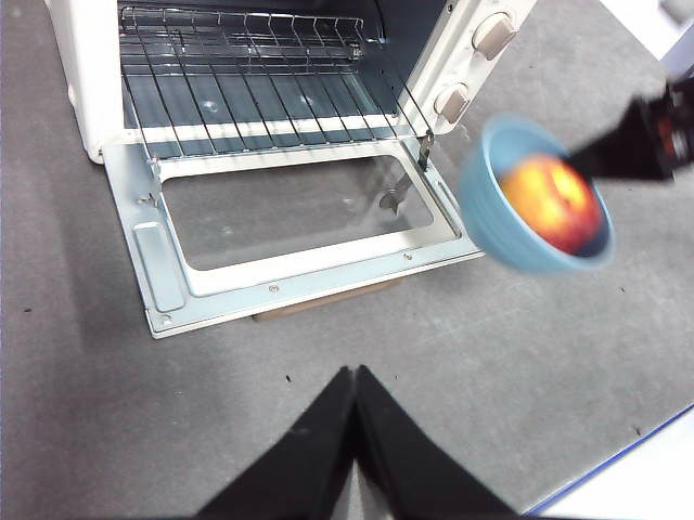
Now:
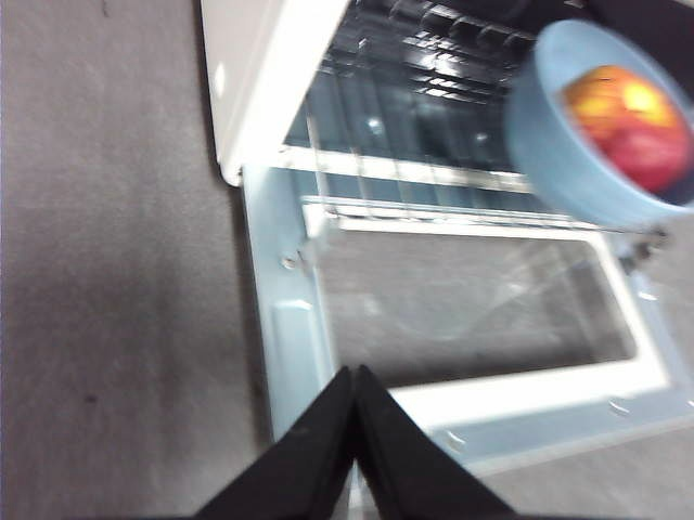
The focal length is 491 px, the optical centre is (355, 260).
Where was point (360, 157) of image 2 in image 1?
[192, 128]
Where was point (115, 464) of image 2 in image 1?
[50, 343]
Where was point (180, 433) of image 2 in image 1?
[92, 322]
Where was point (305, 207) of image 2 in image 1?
[151, 166]
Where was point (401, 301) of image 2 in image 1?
[251, 223]
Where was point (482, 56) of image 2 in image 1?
[293, 39]
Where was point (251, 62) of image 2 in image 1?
[75, 76]
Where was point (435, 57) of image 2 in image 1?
[253, 48]
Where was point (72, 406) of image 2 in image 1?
[16, 316]
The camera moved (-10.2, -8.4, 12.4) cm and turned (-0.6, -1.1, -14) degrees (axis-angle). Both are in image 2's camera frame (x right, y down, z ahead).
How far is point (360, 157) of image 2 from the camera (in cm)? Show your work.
Match in image 1: (192, 128)
Lens distortion: small
With the camera's turn undone = (192, 128) rotated by (0.6, 1.1, 14) degrees = (239, 89)
Disparity in x = 239 - 360 = -121 px
Pixels from centre = 239 - 355 = -116 px
Depth = (focal length * move right - pixels from centre * move ahead) / disparity = (491 * (-10.2) - (-116) * 12.4) / (-121) = (-5008.2 - (-1438.4)) / (-121) = -3569.8 / (-121) = 29.5 cm
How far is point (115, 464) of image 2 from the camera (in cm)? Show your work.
Match in image 1: (50, 343)
Lens distortion: small
With the camera's turn undone = (50, 343) rotated by (0.6, 1.1, 14) degrees = (53, 263)
Disparity in y = 263 - 464 = -201 px
Pixels from centre = 263 - 260 = 3 px
Depth = (focal length * move down - pixels from centre * move ahead) / disparity = (491 * (-8.4) - 3 * 12.4) / (-201) = (-4124.4 - 37.2) / (-201) = -4161.6 / (-201) = 20.7 cm
